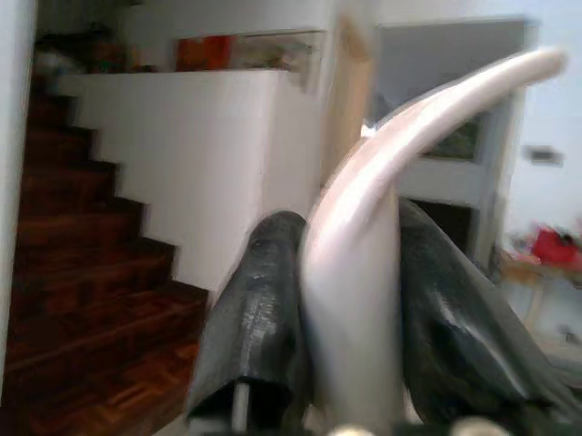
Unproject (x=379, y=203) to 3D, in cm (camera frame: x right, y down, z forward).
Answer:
(1.6, -0.2, 6.5)

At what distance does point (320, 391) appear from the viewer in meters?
0.068

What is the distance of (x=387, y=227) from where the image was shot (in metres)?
0.066

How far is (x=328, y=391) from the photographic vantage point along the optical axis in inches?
2.66

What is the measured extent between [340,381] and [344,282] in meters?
0.019

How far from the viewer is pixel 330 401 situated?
0.068m

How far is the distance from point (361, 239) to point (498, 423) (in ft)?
0.196

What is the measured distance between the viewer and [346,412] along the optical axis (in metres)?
0.067

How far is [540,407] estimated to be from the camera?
79 millimetres

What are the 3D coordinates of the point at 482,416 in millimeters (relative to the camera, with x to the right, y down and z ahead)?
(45, 48, 86)

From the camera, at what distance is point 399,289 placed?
0.067 metres

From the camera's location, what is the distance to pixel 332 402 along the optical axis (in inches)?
2.67

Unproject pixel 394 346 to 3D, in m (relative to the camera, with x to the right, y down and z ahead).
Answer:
(0.018, 0.024, 0.066)

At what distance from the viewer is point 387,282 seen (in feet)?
0.214
